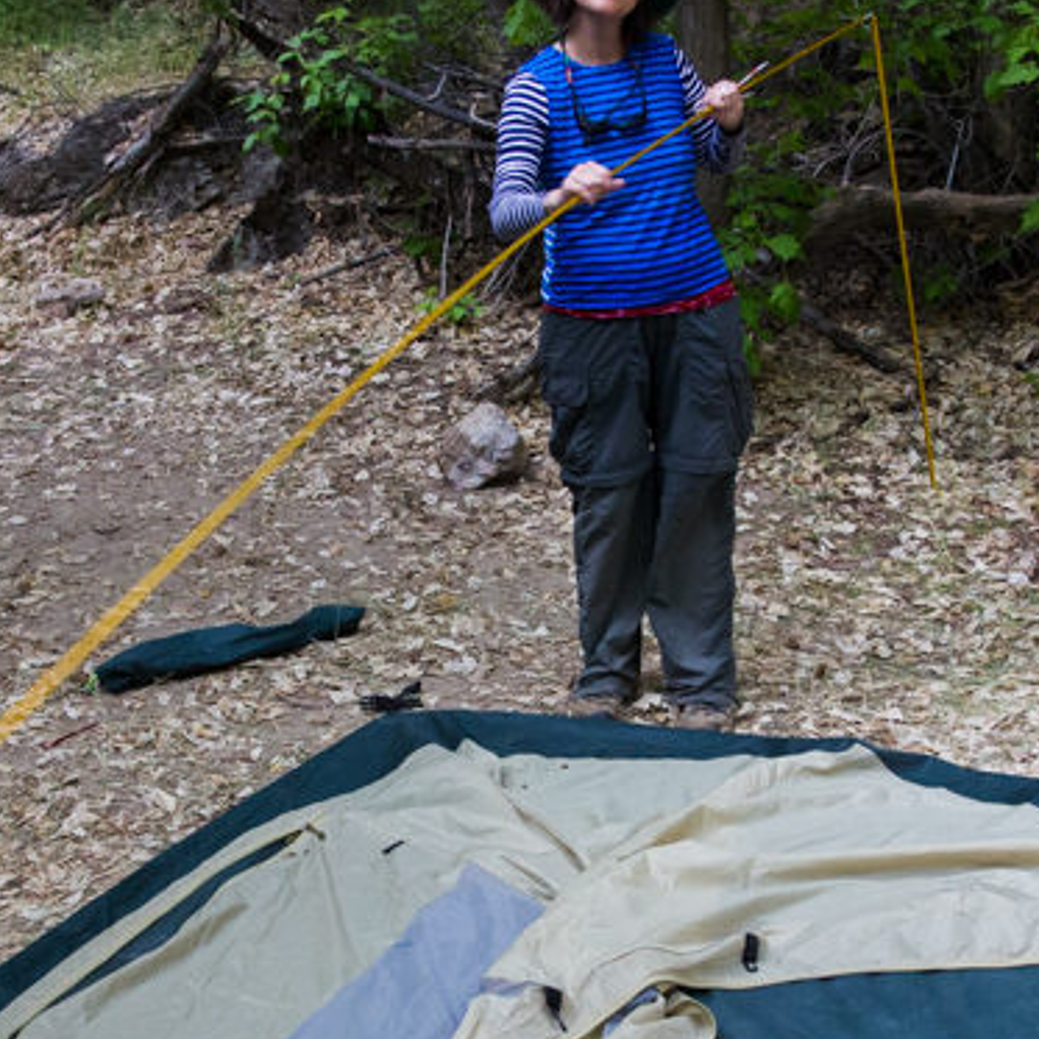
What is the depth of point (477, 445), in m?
5.01
